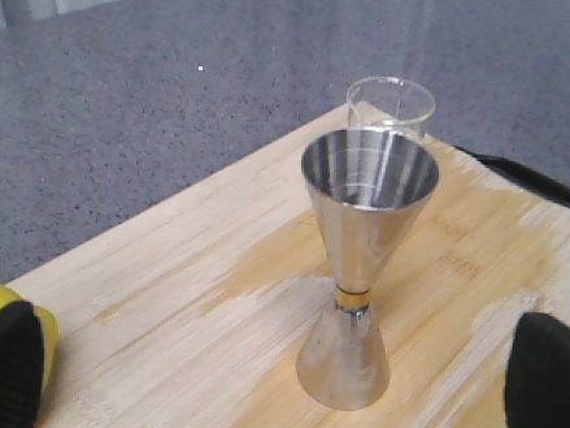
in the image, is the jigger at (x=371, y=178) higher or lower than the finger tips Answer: higher
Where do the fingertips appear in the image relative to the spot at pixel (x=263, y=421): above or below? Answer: above
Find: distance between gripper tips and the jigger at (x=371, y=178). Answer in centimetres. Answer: 13.0cm
